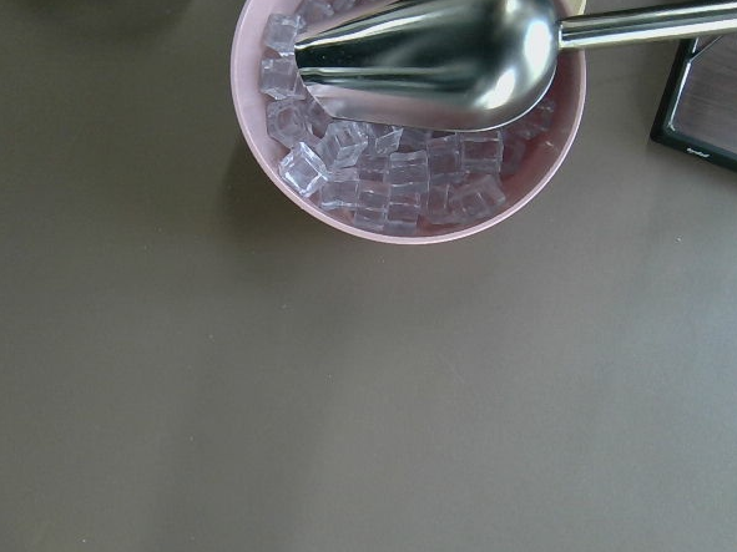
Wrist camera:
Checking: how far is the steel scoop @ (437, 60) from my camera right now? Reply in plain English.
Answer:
The depth is 0.316 m.
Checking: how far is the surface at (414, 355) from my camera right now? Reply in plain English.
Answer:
The depth is 0.397 m.
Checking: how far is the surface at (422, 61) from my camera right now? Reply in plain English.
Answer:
The depth is 0.319 m.
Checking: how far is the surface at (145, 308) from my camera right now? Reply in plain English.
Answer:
The depth is 0.398 m.
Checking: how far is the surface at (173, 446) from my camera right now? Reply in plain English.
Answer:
The depth is 0.387 m.
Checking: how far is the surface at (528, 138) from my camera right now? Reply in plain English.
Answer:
The depth is 0.349 m.
